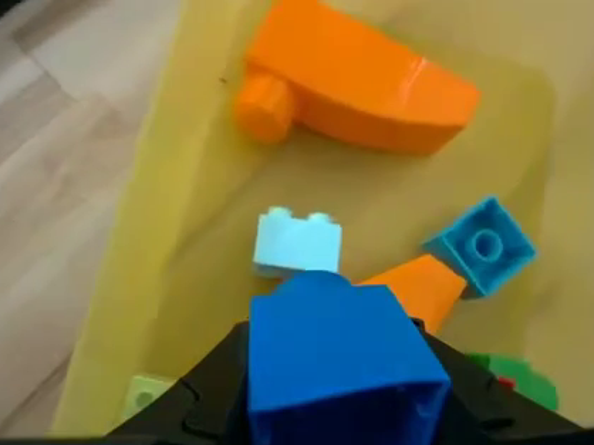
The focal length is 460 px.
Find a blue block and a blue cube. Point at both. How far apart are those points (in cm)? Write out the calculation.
Blue block: at (485, 248), depth ~ 20.0 cm
Blue cube: at (297, 242), depth ~ 18.0 cm
Difference across the image ~ 8.3 cm
Depth difference = 20.0 - 18.0 = 2.0 cm
Distance = sqrt(difference across the image**2 + depth difference**2) = sqrt(8.3**2 + 2.0**2) = 8.5 cm
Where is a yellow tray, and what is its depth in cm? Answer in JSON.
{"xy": [579, 66], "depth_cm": 24.4}
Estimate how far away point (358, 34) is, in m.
0.196
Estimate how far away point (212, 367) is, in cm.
8.0
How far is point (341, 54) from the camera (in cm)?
19.4
